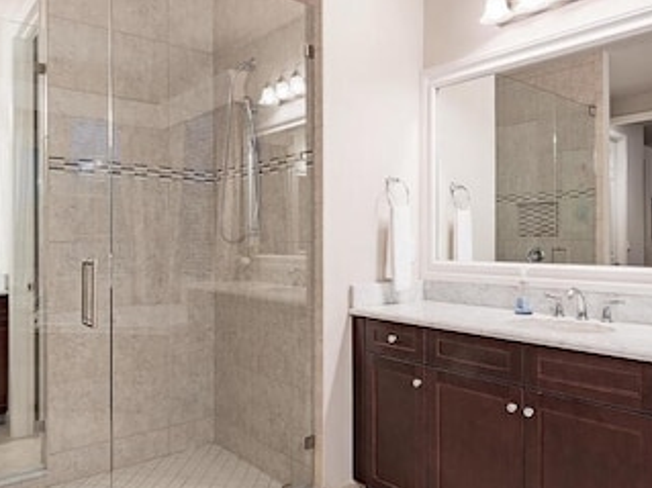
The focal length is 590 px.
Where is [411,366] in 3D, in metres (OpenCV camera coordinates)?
(0.35, 0.51, 2.47)

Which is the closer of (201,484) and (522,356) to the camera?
(522,356)

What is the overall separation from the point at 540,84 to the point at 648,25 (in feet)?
1.60

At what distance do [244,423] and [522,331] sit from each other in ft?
4.48

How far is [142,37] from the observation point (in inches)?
98.1

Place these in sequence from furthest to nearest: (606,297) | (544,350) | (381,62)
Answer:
(381,62)
(606,297)
(544,350)

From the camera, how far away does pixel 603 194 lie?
244cm

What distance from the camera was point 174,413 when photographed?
264cm

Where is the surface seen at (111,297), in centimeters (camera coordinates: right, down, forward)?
(-89, 22, 244)

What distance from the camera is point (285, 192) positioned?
272 centimetres

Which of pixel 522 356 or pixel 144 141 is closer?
pixel 522 356

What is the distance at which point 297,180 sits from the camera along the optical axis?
272 cm

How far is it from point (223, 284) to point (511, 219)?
4.45 feet

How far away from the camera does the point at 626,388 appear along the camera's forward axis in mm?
1799

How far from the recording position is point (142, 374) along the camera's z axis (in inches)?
100

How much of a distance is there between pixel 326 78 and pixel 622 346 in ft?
5.37

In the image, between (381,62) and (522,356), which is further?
(381,62)

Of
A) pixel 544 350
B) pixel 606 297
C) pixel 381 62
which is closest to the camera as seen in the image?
pixel 544 350

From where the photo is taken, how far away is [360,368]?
274 cm

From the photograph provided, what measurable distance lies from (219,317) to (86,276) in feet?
1.96

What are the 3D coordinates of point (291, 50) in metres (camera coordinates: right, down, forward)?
(-0.16, -0.89, 2.70)

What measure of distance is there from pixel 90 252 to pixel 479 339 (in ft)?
5.18

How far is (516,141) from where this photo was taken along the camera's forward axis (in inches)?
109
